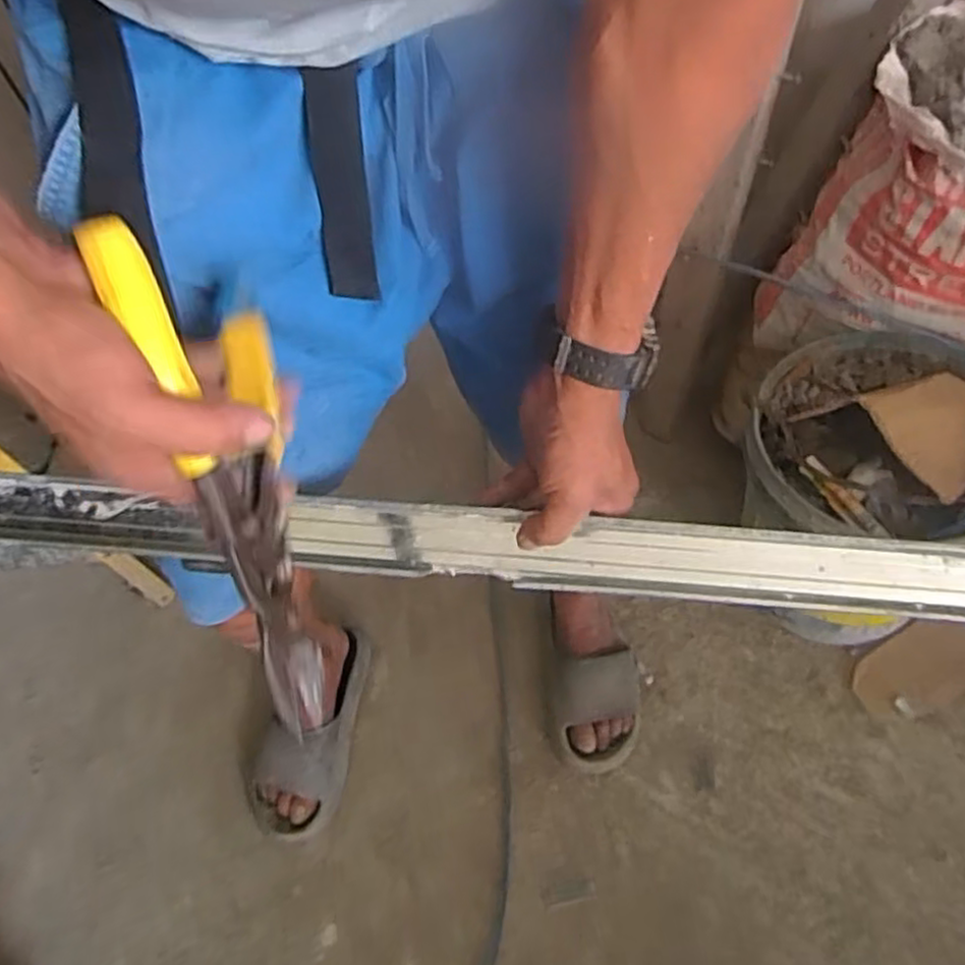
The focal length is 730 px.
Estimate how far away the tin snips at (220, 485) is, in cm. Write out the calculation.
Edges: (109, 216), (325, 721)
Real size ≈ 27.9 cm
Size in the image = sqrt((325 - 109)^2 + (721 - 216)^2) = 549 px
Distance = focal length * real size / size in the image = 730 * 27.9 / 549 = 37.1 cm
